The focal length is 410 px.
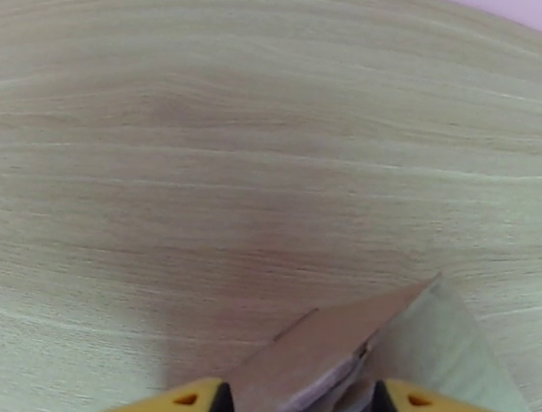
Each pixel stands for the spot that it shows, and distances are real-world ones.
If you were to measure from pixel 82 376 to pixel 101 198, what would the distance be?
0.12 m

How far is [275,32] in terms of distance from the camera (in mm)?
322

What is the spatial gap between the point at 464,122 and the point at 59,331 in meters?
0.36

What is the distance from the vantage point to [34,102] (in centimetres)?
28.3

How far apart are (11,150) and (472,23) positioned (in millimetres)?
462

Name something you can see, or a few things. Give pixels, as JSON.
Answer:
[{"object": "box", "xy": [330, 359]}]

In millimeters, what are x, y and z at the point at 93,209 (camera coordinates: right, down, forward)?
(-126, 3, 265)

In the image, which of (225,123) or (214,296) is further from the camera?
(225,123)

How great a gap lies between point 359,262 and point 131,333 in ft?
0.54

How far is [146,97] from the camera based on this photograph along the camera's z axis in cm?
29.3

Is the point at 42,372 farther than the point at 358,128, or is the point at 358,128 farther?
the point at 358,128

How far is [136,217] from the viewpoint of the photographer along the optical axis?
10.51 inches

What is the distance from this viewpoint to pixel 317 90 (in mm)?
310

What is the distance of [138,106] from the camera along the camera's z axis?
11.43 inches

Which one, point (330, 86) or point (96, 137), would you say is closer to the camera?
point (96, 137)

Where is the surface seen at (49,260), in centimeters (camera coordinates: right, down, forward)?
(-15.8, 3.9, 25.1)

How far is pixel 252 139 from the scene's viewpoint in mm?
292

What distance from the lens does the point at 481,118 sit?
32.3 centimetres
